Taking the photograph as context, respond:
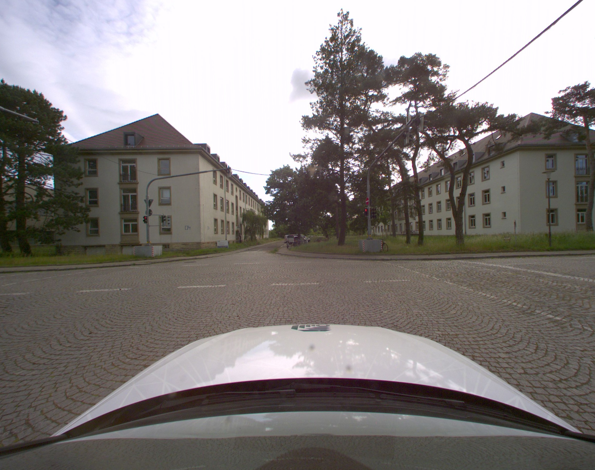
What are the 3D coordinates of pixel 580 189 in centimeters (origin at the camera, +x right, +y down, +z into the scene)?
(3634, -579, 2871)

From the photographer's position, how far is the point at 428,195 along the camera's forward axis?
49523 mm

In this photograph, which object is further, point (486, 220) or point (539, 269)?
point (486, 220)

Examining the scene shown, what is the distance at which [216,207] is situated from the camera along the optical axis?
3462cm

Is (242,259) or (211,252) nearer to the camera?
(242,259)

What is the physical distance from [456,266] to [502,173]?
31.7 m

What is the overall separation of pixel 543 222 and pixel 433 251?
25.5 metres

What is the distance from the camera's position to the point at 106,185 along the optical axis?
94.4 ft

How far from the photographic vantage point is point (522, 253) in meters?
14.4

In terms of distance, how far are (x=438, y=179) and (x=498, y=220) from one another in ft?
51.8

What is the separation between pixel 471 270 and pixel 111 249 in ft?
114

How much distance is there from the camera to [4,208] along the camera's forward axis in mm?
22017

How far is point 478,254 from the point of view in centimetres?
1470

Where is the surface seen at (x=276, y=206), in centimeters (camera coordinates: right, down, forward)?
(-336, -455, 3810)

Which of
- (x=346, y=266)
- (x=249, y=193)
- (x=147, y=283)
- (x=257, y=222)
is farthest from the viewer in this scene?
(x=249, y=193)

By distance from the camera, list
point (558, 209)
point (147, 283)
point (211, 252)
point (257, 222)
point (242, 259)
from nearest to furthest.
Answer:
point (147, 283), point (242, 259), point (211, 252), point (558, 209), point (257, 222)

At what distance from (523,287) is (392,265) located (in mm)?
5071

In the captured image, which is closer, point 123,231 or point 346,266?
point 346,266

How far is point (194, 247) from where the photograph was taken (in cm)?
2866

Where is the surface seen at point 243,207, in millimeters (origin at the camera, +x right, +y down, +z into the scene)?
(-11634, -5784, 51560)

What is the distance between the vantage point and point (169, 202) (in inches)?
1252

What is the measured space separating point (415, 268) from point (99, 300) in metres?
10.7

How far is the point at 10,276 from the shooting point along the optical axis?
12.0 meters
